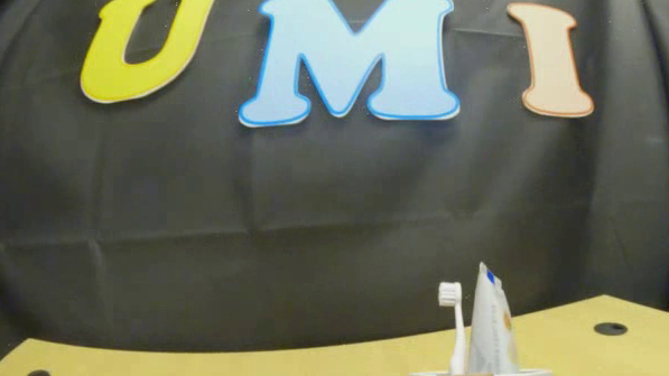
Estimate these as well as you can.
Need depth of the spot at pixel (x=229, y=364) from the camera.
~60.1 cm

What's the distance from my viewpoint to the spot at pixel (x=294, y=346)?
~68.9 cm

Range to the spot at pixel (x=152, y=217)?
~70.1 cm

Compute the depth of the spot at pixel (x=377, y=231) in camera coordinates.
~73.1 cm

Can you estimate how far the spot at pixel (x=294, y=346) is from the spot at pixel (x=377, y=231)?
~33.1 cm

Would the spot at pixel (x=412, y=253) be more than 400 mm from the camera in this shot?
yep

